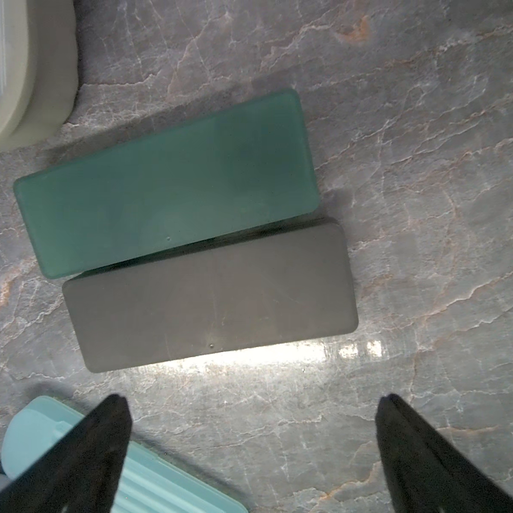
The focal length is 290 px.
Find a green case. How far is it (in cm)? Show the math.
Location: (214, 177)
Endpoints: (29, 234), (308, 147)
Size in the image = sqrt((308 - 29)^2 + (234 - 147)^2) = 292 px
True size ≈ 18.7 cm
Distance from the camera = focal length * true size / size in the image = 290 * 18.7 / 292 = 18.6 cm
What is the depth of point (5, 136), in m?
0.150
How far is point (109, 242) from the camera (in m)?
0.186
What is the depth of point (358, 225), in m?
0.192
